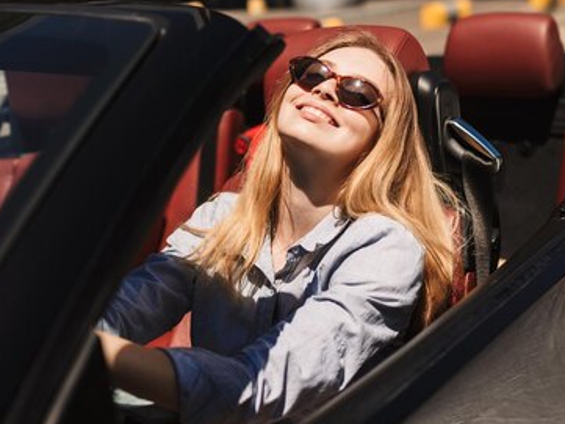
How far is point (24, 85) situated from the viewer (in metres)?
1.41

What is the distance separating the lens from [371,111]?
191 centimetres

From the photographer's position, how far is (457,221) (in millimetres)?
2146

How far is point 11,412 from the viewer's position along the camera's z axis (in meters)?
0.98

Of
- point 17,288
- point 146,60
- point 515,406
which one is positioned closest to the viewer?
point 17,288

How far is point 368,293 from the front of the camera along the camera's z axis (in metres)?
1.67

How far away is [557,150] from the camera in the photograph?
3089mm

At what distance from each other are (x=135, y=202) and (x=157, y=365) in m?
0.29

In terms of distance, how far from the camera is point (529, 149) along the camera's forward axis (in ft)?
10.3

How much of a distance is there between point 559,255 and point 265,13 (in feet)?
70.8

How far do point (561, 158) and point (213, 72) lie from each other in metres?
2.08

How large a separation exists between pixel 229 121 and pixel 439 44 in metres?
11.5

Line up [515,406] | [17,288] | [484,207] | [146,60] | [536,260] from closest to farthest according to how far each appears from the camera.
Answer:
1. [17,288]
2. [146,60]
3. [515,406]
4. [536,260]
5. [484,207]

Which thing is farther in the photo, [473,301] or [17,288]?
[473,301]

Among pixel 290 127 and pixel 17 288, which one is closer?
pixel 17 288

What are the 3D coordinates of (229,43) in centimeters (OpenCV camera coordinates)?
(-7, -22, 130)

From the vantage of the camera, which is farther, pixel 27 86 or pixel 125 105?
pixel 27 86

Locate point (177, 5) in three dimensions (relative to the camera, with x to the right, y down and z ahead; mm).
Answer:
(-149, -294, 1390)

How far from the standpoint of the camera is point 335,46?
6.67ft

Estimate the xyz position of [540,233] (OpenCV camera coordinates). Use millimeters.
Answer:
(511, 44, 1944)

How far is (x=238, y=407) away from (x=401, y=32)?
1465 millimetres

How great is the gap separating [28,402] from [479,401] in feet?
2.27

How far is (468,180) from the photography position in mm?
2265
